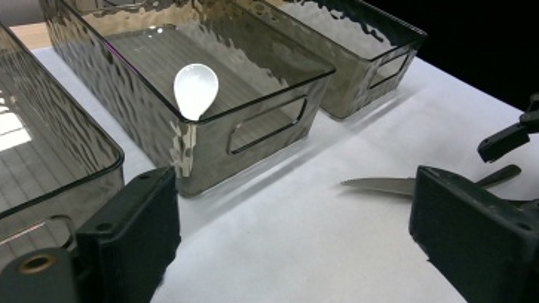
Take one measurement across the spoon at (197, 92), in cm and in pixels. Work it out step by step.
Physical size ≈ 4.1 cm
Opposite edges: (174, 92), (217, 92)
Size in pixels = 217 − 174 = 43 px
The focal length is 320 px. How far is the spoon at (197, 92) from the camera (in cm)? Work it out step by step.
Depth = focal length × physical size / size in pixels = 320 × 4.1 / 43 = 30.5 cm
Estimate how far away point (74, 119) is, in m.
0.19
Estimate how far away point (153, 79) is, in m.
0.34
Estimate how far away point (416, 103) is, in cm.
42.7
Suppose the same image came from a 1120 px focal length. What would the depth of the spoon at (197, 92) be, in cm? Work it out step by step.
Depth = focal length × physical size / size in pixels = 1120 × 4.1 / 43 = 106.8 cm
